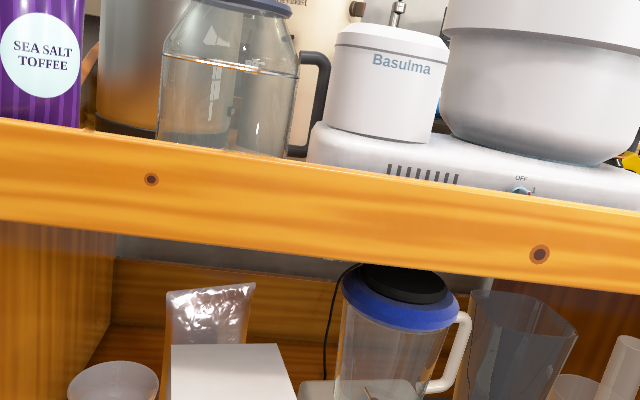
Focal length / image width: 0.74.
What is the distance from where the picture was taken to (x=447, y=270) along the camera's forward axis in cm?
51.4

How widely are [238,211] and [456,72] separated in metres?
0.356

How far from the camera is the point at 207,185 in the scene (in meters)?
0.458

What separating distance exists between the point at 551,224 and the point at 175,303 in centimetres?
53.5

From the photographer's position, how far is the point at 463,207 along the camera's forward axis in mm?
495

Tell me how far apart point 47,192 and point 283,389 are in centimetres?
36.1

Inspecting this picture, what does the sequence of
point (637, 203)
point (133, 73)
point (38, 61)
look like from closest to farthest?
point (38, 61), point (637, 203), point (133, 73)

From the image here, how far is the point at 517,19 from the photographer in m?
0.539

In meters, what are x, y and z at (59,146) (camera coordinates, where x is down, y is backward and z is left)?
(-0.048, -0.432, 0.235)

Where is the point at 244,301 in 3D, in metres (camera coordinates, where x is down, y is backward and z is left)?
(0.168, -0.794, 0.125)

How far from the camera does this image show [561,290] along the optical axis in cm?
93.7

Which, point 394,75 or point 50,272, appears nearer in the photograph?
point 394,75

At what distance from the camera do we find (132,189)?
45.0 cm

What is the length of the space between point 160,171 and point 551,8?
0.444m

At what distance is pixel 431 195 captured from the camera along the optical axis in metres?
0.487

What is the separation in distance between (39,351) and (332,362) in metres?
0.608

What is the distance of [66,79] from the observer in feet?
1.523

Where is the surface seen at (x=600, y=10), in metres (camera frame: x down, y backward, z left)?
(-0.200, -0.505, -0.295)

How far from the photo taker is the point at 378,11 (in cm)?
351.4

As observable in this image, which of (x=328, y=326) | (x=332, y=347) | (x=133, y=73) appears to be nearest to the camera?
(x=133, y=73)

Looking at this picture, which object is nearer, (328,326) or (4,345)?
(4,345)

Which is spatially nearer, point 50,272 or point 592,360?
point 50,272

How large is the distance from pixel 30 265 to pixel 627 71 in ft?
2.488
